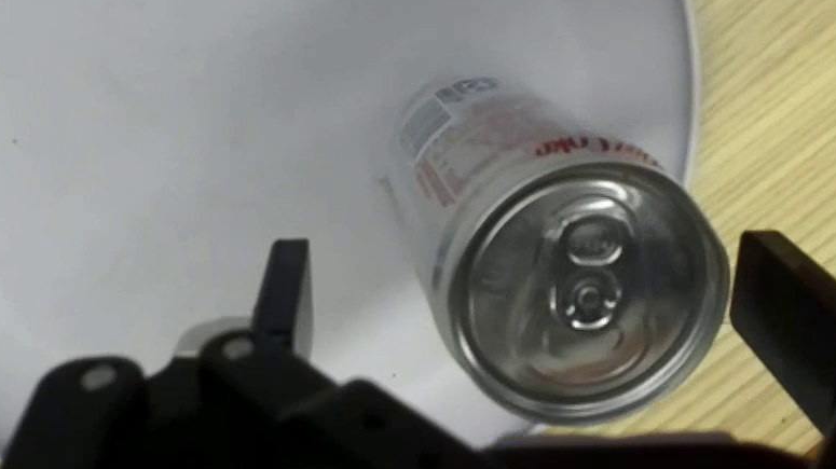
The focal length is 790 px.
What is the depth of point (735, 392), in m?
0.272
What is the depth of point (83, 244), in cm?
24.9
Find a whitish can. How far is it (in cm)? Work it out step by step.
Position in the image: (566, 249)
Opposite edges: (478, 383), (604, 136)
Size in pixels = sqrt((604 - 478)**2 + (383 - 136)**2) = 277 px
Real size ~ 5.3 cm
Distance from the camera = focal length * real size / size in pixels = 790 * 5.3 / 277 = 15.1 cm
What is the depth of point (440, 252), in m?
0.152
